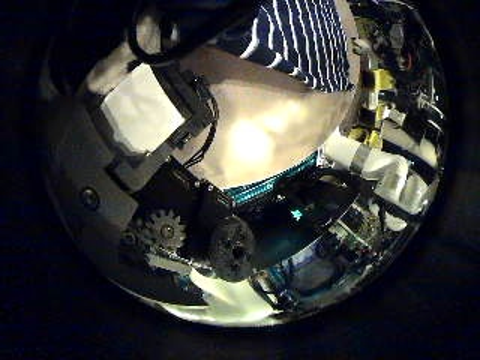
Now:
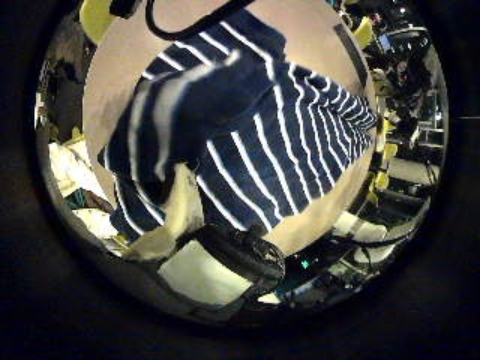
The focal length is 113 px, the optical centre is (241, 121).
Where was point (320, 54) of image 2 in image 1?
out of view
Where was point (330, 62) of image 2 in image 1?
out of view
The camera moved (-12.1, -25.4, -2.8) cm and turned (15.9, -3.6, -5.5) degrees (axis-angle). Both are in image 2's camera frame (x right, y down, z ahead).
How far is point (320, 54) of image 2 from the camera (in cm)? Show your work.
Same point in image 1: out of view, so can't triangulate
Depth ≈ 17.5 cm
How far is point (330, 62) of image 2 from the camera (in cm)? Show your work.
Same point in image 1: out of view, so can't triangulate
Depth ≈ 18.5 cm
